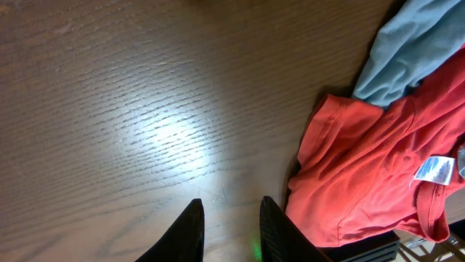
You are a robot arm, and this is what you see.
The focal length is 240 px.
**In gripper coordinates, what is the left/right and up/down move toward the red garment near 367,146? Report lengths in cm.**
Right by 12.3 cm, then down by 3.0 cm.

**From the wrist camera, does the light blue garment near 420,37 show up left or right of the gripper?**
Right.

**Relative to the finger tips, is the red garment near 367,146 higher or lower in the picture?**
Higher.

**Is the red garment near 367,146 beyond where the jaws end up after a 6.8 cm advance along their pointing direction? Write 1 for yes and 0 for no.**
1

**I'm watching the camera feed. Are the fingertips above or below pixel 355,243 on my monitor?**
Above.

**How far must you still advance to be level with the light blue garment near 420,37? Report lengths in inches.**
5.3 in.

